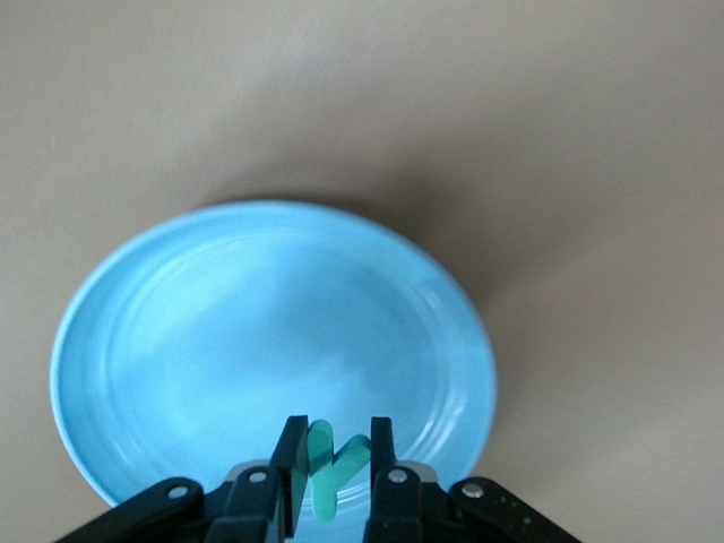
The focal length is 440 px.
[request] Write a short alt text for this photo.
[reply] A black gripper holds a small green Y-shaped piece over a blue plate on a beige surface.
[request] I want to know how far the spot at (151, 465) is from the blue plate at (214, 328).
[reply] Close to 8.0cm.
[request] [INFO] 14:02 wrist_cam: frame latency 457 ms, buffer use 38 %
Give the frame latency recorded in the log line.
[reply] 457 ms
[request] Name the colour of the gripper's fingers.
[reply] Black
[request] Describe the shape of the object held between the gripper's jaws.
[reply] Like a letter Y
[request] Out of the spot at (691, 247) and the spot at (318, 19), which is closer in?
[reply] I'd say the spot at (318, 19).
